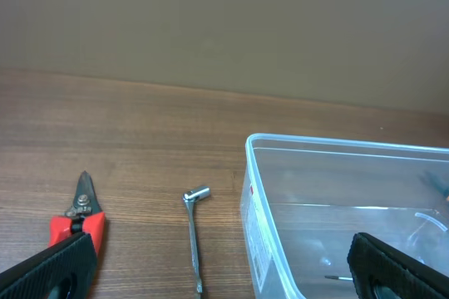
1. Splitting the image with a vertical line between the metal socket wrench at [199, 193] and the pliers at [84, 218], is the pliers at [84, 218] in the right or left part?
left
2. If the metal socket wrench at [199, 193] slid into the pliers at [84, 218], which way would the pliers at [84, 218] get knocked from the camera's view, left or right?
left
